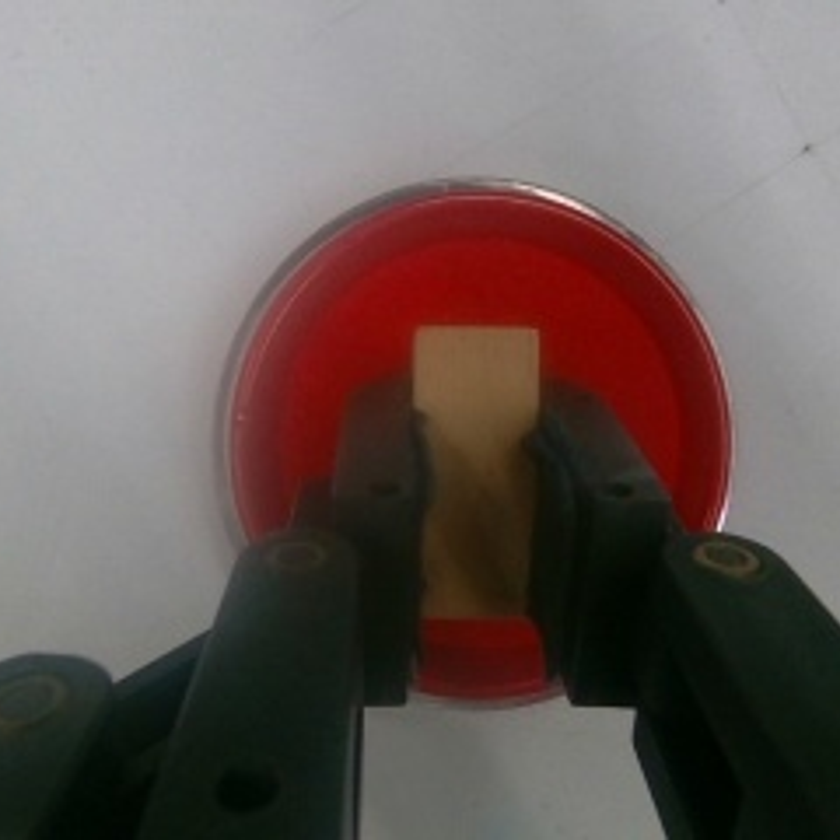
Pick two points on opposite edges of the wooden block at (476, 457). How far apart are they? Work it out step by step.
Physical span ~ 3.5 cm
Opposite edges: (476, 327), (476, 614)
Span in the image = 614 - 327 = 287 px
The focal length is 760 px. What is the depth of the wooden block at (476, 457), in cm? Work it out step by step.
Distance from the camera = focal length * physical span / span in the image = 760 * 3.5 / 287 = 9.3 cm
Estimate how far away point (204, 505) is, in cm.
12.3
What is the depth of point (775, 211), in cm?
13.4
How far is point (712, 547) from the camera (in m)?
0.073
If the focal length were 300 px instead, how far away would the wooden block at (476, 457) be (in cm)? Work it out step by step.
Distance from the camera = focal length * physical span / span in the image = 300 * 3.5 / 287 = 3.7 cm
